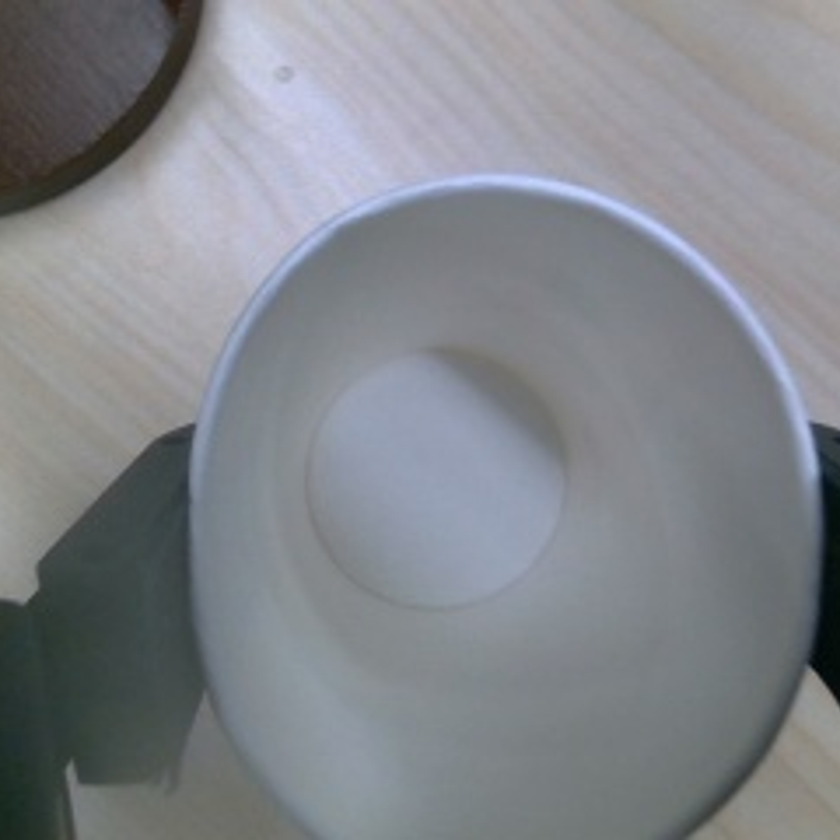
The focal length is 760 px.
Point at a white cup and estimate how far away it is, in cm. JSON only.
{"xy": [509, 509], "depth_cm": 14.6}
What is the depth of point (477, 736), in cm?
9.2
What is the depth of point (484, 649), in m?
0.117
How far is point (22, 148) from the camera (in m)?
0.140
